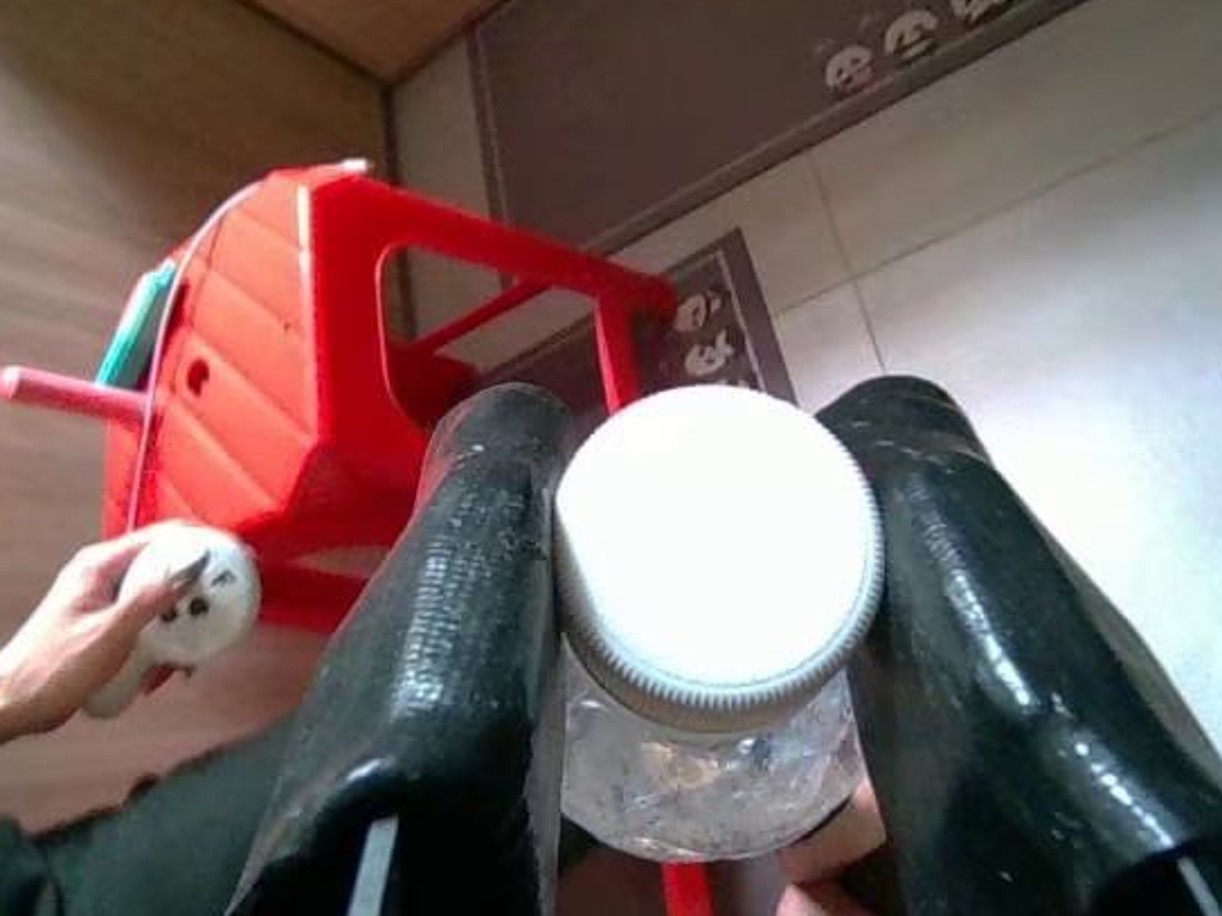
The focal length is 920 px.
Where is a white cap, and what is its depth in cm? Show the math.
Pixel: (721, 539)
Opposite edges: (719, 388), (719, 730)
Size in pixels = 730 - 388 = 342 px
Real size ≈ 2.9 cm
Distance from the camera = focal length · real size / size in pixels = 920 · 2.9 / 342 = 7.8 cm
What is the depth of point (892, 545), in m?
0.073
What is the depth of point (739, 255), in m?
0.998
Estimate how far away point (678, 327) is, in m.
1.023
